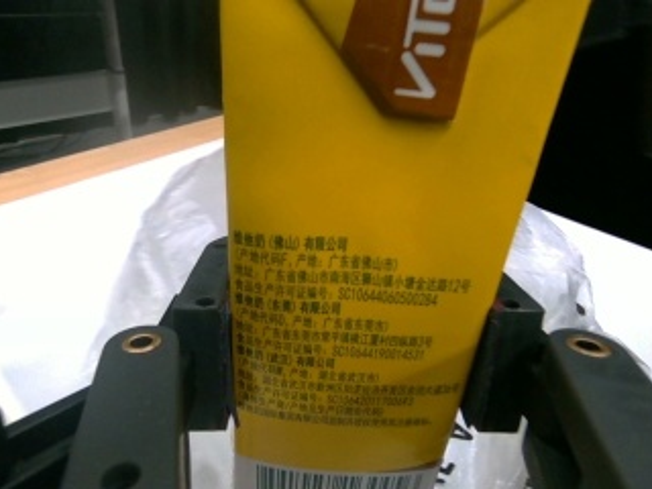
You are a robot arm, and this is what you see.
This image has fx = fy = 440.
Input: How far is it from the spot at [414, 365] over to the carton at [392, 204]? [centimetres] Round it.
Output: 3cm
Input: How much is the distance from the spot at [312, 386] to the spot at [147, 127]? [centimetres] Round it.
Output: 205cm
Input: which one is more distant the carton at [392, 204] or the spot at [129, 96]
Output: The spot at [129, 96]
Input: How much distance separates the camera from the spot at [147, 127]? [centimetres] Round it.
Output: 190cm
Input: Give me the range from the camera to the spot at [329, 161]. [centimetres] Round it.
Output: 6cm
